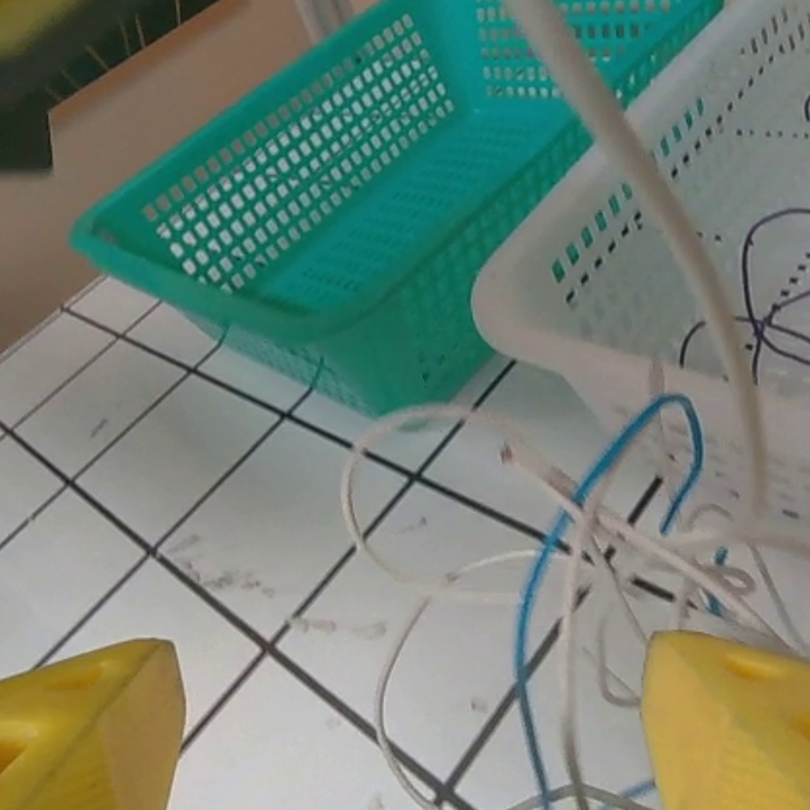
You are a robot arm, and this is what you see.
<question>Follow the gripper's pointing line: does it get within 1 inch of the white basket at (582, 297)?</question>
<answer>No</answer>
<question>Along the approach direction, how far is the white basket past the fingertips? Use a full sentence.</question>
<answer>Only counting the approach direction, the white basket is forward of the fingertip plane by 8.2 inches.</answer>
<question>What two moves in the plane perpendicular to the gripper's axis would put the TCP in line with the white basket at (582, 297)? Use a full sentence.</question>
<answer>To center the white basket at (582, 297) on the tool axis, the gripper moves 2.7 inches to the right and 1.0 inches down.</answer>
